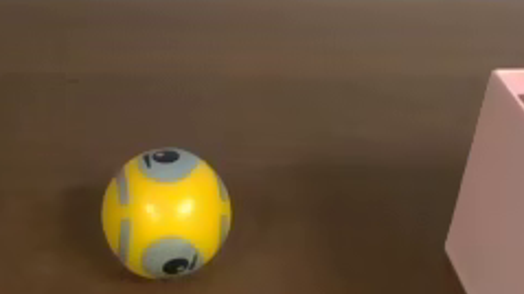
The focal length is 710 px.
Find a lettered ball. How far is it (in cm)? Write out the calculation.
Position in the image: (165, 216)
Opposite edges: (120, 260), (211, 169)
Span in pixels = √((211 − 120)² + (260 − 169)²) = 129 px
Actual span ≈ 5.7 cm
Distance = focal length × actual span / span in pixels = 710 × 5.7 / 129 = 31.4 cm
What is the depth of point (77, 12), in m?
0.57
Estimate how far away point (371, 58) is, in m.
0.53
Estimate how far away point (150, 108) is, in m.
0.46
